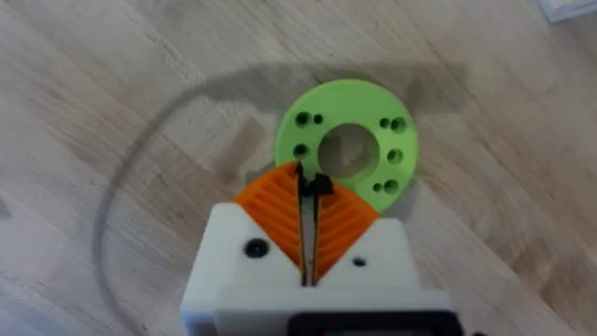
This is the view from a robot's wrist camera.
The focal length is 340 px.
Measured point to point, the surface at 71,90 and the surface at 82,273 are 11.9cm apart.
The green disc at 347,148 appears at a camera distance of 22.0cm.
Between the small dark screw at 315,182 and the surface at 492,211, the one lying at greater depth is the surface at 492,211.
The distance of the surface at 191,252 from the green disc at 347,148 is about 12.4cm.
The camera depth at the surface at 191,252 is 22.8cm.
From the viewpoint of this photo, the surface at 341,239 is 15.4cm away.
